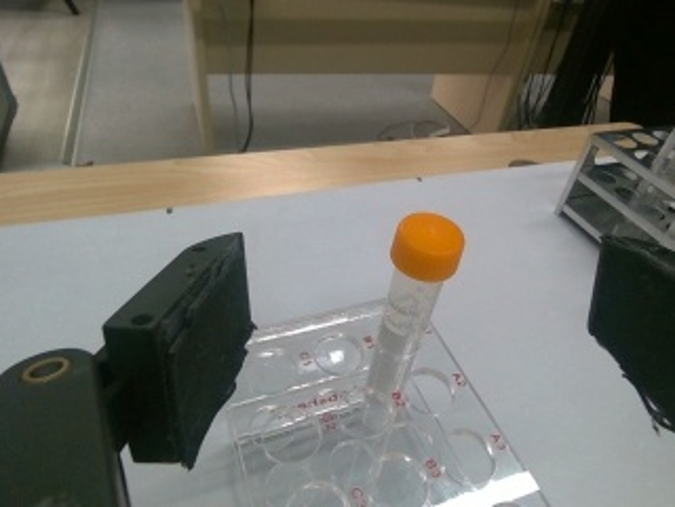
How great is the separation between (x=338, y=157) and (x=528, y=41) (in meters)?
1.473

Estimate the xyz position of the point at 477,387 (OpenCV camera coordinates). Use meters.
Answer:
(0.074, 0.071, 0.237)

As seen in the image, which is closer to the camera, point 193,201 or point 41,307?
point 41,307

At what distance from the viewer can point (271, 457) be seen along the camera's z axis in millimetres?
133

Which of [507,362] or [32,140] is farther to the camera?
[32,140]

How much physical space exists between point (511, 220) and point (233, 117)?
5.616 feet

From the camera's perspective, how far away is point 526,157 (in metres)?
0.483

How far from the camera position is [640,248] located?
0.083 metres

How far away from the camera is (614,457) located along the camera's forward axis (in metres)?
0.212

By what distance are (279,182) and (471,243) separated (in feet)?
0.576

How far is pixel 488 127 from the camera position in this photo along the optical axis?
1830 millimetres

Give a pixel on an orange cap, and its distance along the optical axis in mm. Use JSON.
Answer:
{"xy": [429, 246], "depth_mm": 131}

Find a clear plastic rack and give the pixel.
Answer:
(433, 423)

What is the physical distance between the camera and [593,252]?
33.3 cm

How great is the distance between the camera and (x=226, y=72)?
1.416 metres

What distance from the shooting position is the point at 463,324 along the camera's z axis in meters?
0.270

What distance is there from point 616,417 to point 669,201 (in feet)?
0.500

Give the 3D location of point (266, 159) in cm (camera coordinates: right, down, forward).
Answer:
(-6.5, -8.7, 43.2)

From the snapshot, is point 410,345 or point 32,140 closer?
point 410,345
